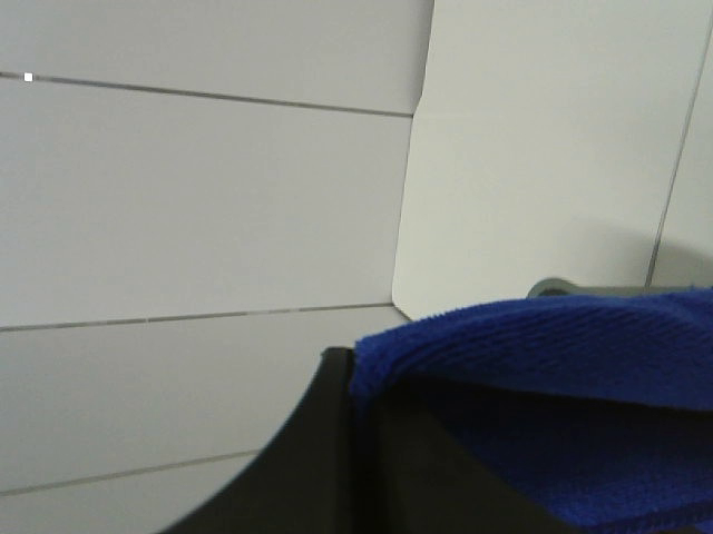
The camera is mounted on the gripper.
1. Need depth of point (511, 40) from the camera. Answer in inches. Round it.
34 inches.
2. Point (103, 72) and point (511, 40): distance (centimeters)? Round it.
64 centimeters.
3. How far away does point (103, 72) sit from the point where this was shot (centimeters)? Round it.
88 centimeters.
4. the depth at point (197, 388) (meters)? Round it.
1.04 meters.
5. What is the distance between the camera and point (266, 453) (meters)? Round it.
0.08 meters.
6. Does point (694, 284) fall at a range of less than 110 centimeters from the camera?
Yes.
